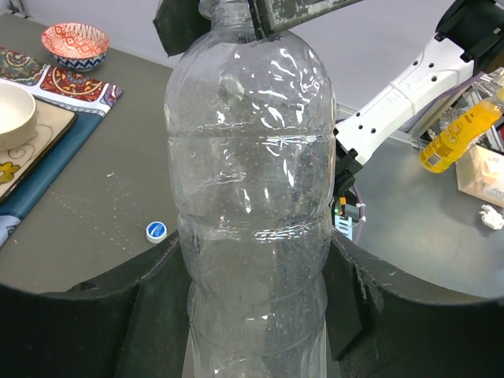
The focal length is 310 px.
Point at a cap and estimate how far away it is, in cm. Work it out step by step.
Location: (156, 232)
Opposite edges: (146, 232), (166, 232)
Span in pixels = 166 − 146 = 20 px
Physical span ≈ 3.0 cm
Depth = focal length × physical span / span in pixels = 310 × 3.0 / 20 = 46.5 cm
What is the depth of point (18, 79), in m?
0.577
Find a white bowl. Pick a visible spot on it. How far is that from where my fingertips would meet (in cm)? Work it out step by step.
Where the fingertips would meet: pixel (258, 229), depth ≈ 14.9 cm
White bowl: pixel (18, 106), depth ≈ 48.1 cm
Forward = object depth − fingertip depth = 48.1 − 14.9 = 33.2 cm
Right of the fingertips ≈ -37.7 cm
Down from the fingertips ≈ -15.0 cm
Distance = √(forward² + right² + down²) = √(33.2² + (-37.7)² + (-15.0)²) = 52.4 cm
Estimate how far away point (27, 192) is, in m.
0.453
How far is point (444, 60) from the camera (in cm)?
40.1
